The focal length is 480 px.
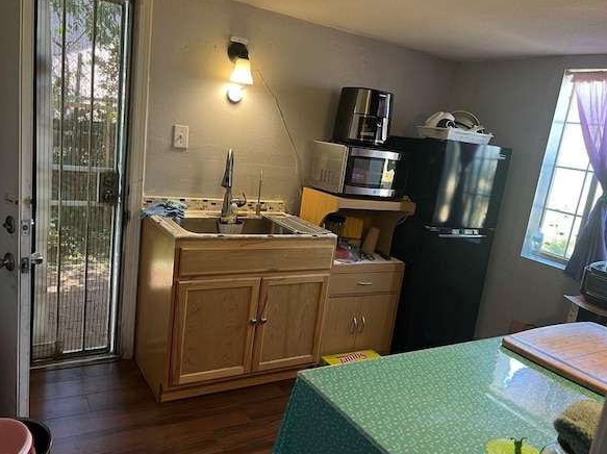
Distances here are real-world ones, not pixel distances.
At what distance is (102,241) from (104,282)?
25 centimetres

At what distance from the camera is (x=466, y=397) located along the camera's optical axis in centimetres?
115

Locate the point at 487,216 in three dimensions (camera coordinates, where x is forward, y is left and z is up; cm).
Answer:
(319, -123, 7)

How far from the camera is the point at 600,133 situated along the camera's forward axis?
278 cm

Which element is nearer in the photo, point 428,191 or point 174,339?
point 174,339

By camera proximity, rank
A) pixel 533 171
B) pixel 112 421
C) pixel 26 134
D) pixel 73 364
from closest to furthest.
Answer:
pixel 26 134 → pixel 112 421 → pixel 73 364 → pixel 533 171

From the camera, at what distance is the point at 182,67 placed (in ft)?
8.64

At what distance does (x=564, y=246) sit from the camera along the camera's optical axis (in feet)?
9.99

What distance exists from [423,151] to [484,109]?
0.79 m

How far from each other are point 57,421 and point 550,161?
123 inches

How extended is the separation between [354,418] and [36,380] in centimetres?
211

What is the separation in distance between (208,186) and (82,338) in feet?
3.66

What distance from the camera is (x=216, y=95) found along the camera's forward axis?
2752mm

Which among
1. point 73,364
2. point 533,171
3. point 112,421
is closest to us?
point 112,421

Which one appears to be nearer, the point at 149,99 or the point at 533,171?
the point at 149,99

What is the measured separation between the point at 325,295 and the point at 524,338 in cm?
134

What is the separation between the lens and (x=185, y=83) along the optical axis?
266 cm

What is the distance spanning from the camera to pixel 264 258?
2.46 meters

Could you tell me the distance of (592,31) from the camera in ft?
7.72

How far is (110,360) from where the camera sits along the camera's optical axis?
2764 millimetres

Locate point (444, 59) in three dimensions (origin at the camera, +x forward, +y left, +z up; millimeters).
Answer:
(3505, -1021, 1212)

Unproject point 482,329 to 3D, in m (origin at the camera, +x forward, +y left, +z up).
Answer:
(3.42, -1.28, -0.73)

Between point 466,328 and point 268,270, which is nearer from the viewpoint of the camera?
point 268,270
